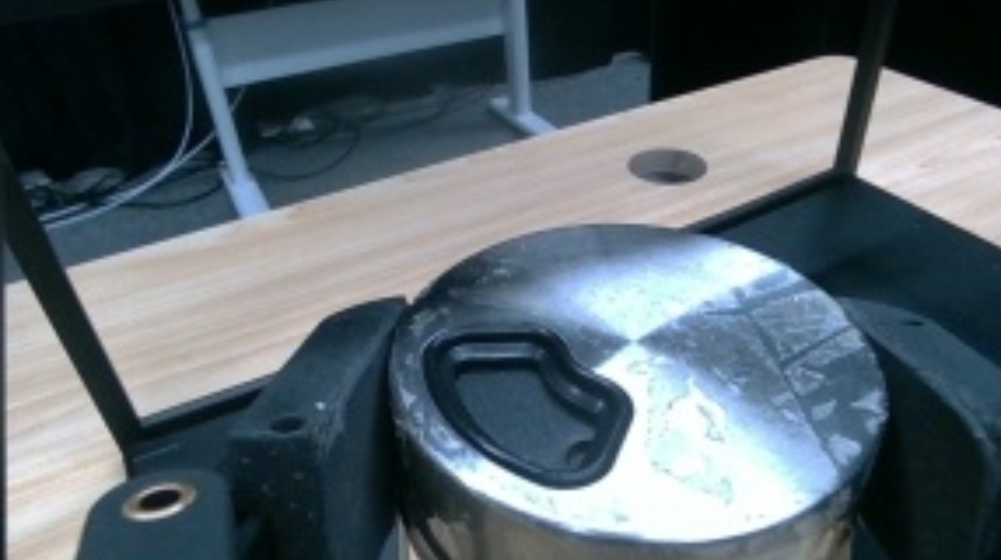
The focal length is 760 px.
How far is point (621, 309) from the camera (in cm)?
8.1
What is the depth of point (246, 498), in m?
0.069
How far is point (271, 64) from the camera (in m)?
1.724
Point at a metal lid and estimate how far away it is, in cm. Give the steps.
Pixel: (642, 400)
Endpoints: (407, 442), (873, 442)
Apparent size = 873 − 407 = 466 px
True size ≈ 4.3 cm
Distance = focal length × true size ÷ apparent size = 760 × 4.3 ÷ 466 = 7.0 cm
